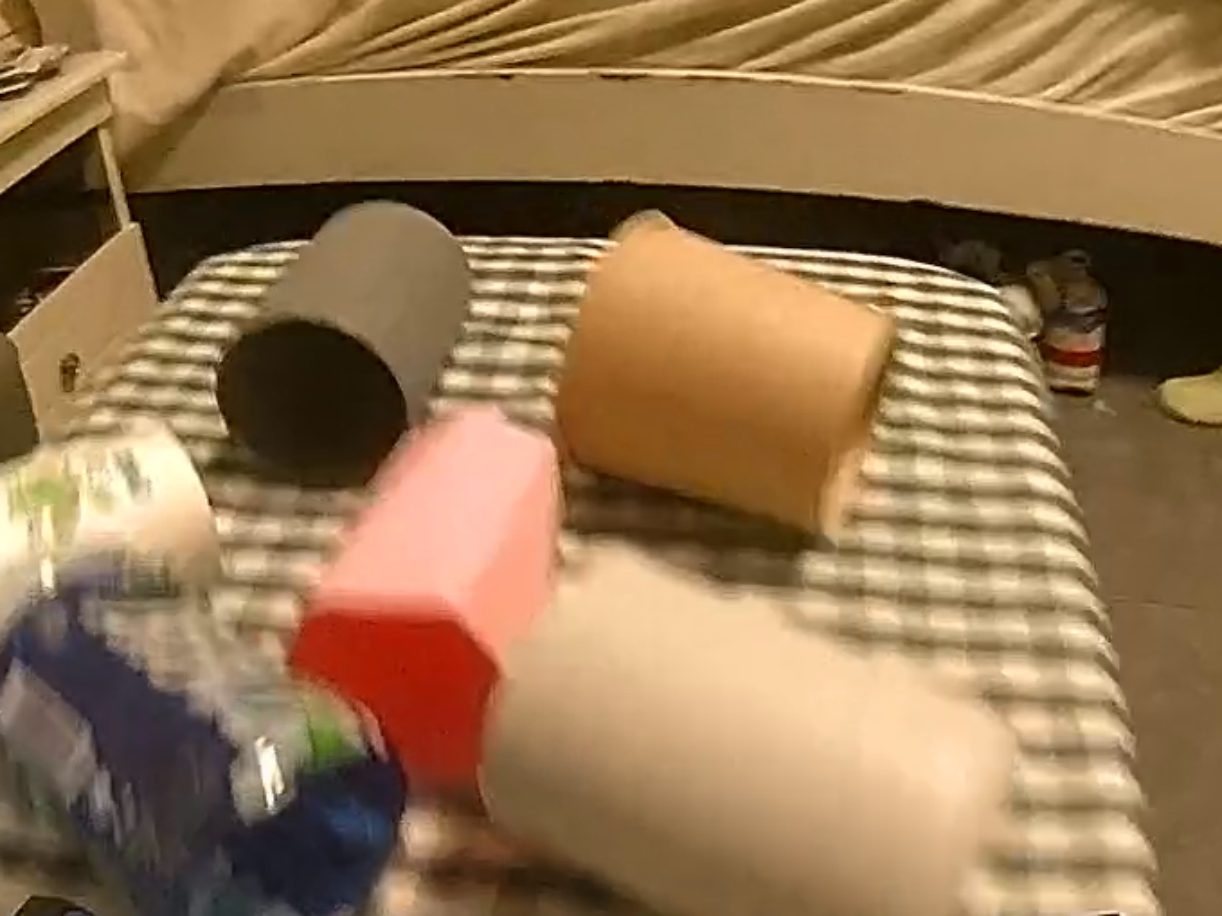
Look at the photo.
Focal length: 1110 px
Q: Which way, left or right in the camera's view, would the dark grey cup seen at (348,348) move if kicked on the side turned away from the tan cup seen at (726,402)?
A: Right
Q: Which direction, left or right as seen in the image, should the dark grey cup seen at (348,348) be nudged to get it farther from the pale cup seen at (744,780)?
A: Left
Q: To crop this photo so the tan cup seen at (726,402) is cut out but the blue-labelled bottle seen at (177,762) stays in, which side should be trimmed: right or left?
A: Right
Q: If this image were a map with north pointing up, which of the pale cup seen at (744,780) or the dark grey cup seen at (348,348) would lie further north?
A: The dark grey cup
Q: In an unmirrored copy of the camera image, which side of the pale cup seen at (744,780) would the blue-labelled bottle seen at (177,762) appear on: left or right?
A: Left
